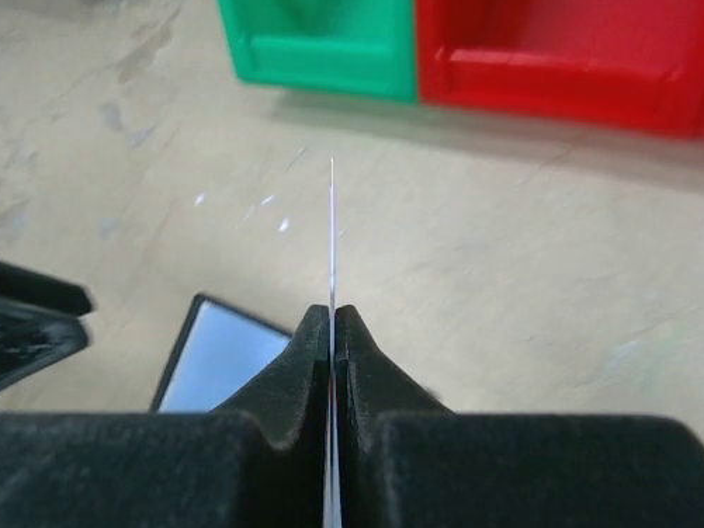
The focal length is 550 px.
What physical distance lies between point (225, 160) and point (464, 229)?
6.57 inches

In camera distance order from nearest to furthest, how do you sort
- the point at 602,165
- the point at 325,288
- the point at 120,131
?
the point at 602,165
the point at 325,288
the point at 120,131

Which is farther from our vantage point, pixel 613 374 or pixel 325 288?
pixel 325 288

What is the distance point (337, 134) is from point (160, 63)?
6.90 inches

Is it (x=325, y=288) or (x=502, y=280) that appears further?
(x=325, y=288)

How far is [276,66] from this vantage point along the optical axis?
0.309 m

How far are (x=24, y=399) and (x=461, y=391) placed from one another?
0.313 metres

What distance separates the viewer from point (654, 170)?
0.814ft

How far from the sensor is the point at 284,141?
1.117 ft

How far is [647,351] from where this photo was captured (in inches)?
9.16

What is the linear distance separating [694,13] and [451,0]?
11.3 cm

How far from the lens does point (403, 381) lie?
9.4cm

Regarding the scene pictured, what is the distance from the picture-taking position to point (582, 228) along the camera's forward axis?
0.255 meters

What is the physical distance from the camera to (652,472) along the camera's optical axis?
3.3cm

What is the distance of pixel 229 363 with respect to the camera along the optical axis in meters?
0.308

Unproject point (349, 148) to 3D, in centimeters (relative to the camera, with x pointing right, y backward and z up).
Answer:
(-0.2, -31.9, 6.7)

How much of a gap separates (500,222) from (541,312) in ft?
0.157

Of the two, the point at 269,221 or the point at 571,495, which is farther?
the point at 269,221

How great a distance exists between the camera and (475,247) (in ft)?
0.899

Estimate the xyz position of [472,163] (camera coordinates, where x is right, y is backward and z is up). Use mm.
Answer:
(62, -285, 52)

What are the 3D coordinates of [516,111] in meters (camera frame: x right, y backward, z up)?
(0.075, -0.255, 0.070)

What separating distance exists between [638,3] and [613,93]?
0.076m

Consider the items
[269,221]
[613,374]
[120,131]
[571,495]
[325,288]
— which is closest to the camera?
[571,495]
